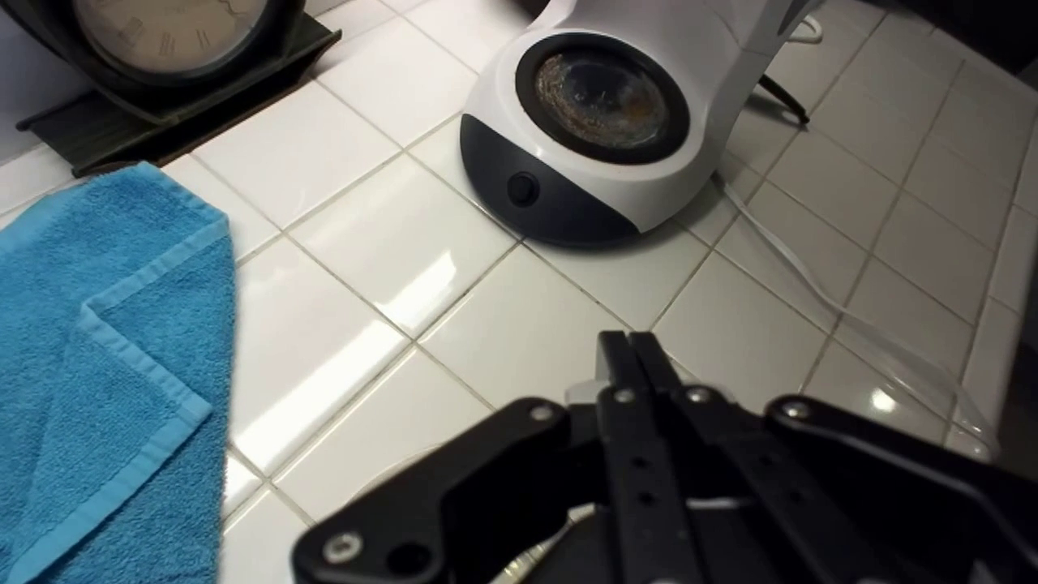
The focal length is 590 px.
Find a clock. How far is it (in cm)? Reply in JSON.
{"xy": [167, 41], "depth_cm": 35.2}
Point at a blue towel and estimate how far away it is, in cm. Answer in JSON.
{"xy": [117, 260], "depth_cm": 35.0}
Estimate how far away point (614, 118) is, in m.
0.44
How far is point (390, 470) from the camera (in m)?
0.33
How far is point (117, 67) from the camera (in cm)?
33.0
